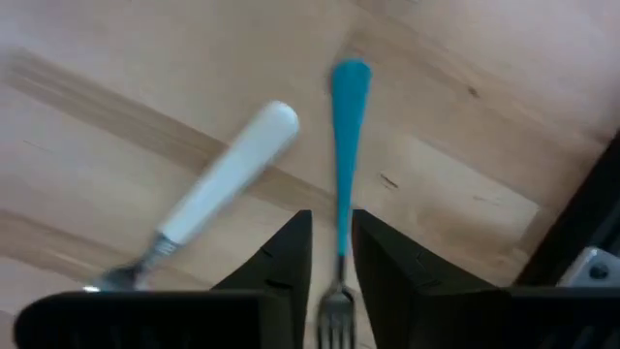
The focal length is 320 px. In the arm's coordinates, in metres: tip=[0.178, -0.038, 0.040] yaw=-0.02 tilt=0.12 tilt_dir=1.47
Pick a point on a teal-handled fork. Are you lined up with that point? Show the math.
Teal-handled fork: pixel (352, 76)
Going straight down, the gripper lands at: (328, 185)
Gap right in the image ≈ 0.010 m
Gap up in the image ≈ 0.052 m
Image right, in the arm's axes = (cos(yaw), sin(yaw)) = (cos(-0.02), sin(-0.02)) = (1.000, -0.020)
Image up, in the arm's axes = (-sin(yaw), cos(yaw)) = (0.020, 1.000)
Move = gap right × image right + gap up × image up = 0.010 × (1.000, -0.020) + 0.052 × (0.020, 1.000) = (0.011, 0.052) m
Target = tip + move = (0.178, -0.038) + (0.011, 0.052) = (0.189, 0.014) m
Length of the move = √(0.011² + 0.052²) = 0.053 m
Lined up (within 0.02 m)? 0.053 ≥ 0.02, so no
